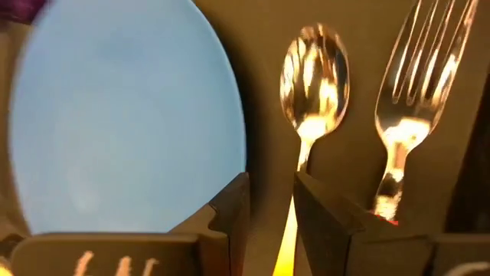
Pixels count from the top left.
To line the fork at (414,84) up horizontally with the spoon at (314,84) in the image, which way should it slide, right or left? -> Left.
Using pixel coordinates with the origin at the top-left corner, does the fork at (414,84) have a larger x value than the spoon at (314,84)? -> Yes.
